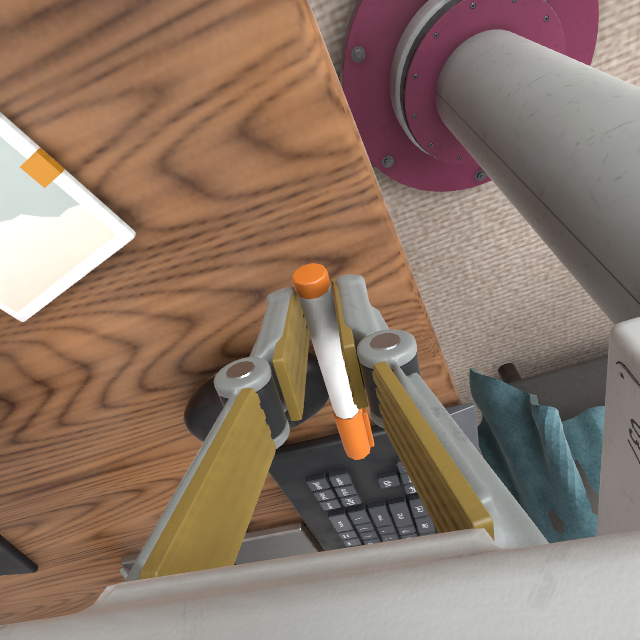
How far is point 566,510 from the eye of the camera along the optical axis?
3.344 feet

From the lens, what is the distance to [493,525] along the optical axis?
0.071 meters

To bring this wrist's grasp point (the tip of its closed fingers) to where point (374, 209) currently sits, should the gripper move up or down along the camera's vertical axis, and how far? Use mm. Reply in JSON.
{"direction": "up", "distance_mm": 59}

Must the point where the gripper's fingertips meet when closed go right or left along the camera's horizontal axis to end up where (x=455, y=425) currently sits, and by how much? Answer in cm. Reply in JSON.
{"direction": "right", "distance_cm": 3.0}

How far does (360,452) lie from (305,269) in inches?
4.83

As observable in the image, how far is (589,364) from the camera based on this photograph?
1.271m

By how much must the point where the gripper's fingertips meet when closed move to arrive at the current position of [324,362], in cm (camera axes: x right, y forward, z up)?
(0.2, 2.6, -1.7)

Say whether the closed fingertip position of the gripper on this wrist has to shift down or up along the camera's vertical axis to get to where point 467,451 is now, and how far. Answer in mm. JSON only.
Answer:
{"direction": "down", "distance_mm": 25}

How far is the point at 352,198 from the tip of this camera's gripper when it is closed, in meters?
0.080

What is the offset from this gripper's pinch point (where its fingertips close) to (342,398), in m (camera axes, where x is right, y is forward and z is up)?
(0.011, 0.043, -0.036)

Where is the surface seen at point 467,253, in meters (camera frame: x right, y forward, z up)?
(0.393, 1.170, 0.177)

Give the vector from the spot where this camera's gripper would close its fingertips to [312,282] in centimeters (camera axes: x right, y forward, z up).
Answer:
(-0.3, -0.5, 1.7)

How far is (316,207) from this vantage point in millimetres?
222

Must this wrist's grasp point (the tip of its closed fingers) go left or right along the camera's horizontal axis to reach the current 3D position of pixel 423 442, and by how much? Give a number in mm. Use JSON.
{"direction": "right", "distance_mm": 21}

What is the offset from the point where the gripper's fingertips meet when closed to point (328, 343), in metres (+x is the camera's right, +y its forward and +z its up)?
(0.003, 0.017, -0.008)

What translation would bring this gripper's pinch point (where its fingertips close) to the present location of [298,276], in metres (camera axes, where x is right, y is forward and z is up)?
(-0.009, 0.000, 0.019)

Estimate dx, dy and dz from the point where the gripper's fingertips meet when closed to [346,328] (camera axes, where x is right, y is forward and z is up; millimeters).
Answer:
(8, -33, 0)

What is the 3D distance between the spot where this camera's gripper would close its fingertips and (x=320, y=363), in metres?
0.034
